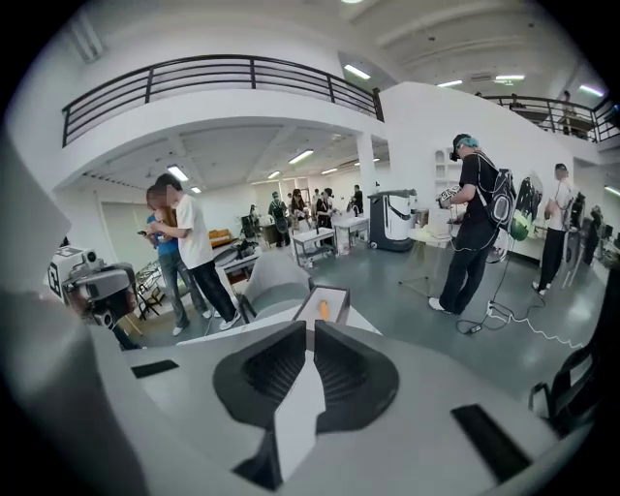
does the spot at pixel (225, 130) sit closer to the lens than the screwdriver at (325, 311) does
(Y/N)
N

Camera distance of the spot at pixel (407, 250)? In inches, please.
96.2 in

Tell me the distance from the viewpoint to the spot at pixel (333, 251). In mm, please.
2868 mm

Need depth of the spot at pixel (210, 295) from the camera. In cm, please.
122.4 cm

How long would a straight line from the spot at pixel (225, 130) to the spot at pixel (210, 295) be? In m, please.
2.616 m

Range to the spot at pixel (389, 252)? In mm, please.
2510 mm

